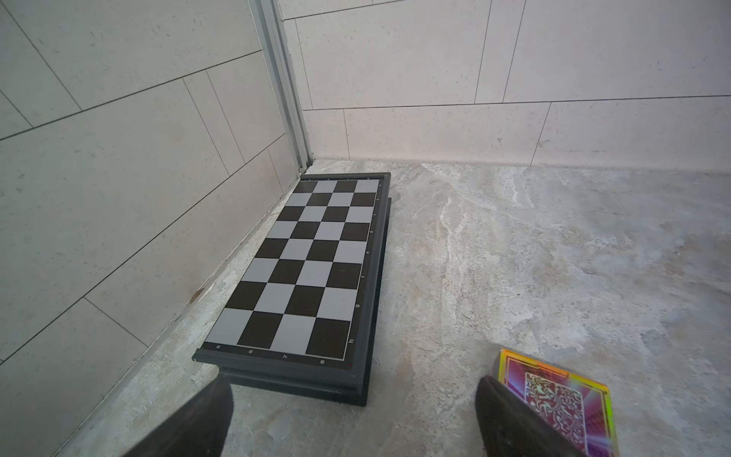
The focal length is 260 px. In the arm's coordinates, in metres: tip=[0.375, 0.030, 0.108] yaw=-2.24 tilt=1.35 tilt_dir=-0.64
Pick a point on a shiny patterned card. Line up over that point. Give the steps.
Shiny patterned card: pixel (572, 402)
Spot straight below the gripper: (379, 450)
Error right in the image ≈ 0.115 m
Error up in the image ≈ 0.014 m
Image right, in the arm's axes = (cos(yaw), sin(yaw)) = (cos(-2.24), sin(-2.24)) = (-0.620, -0.784)
Image up, in the arm's axes = (-sin(yaw), cos(yaw)) = (0.784, -0.620)
Move = error right · image right + error up · image up = 0.115 · (-0.620, -0.784) + 0.014 · (0.784, -0.620) = (-0.060, -0.099) m
Target = tip + move = (0.375, 0.030) + (-0.060, -0.099) = (0.315, -0.069) m
Distance to move = √((-0.060)² + (-0.099)²) = 0.116 m
Lined up before moving (within 0.02 m)? 0.116 ≥ 0.02, so no
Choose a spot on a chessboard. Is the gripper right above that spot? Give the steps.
Chessboard: pixel (293, 332)
Spot straight below the gripper: (379, 450)
Error right in the image ≈ -0.057 m
Error up in the image ≈ 0.059 m
Image right, in the arm's axes = (cos(yaw), sin(yaw)) = (cos(-2.24), sin(-2.24)) = (-0.620, -0.784)
Image up, in the arm's axes = (-sin(yaw), cos(yaw)) = (0.784, -0.620)
Move = error right · image right + error up · image up = -0.057 · (-0.620, -0.784) + 0.059 · (0.784, -0.620) = (0.082, 0.008) m
Target = tip + move = (0.375, 0.030) + (0.082, 0.008) = (0.457, 0.038) m
Distance to move = √(0.082² + 0.008²) = 0.082 m
Lined up (within 0.02 m)? 0.082 ≥ 0.02, so no
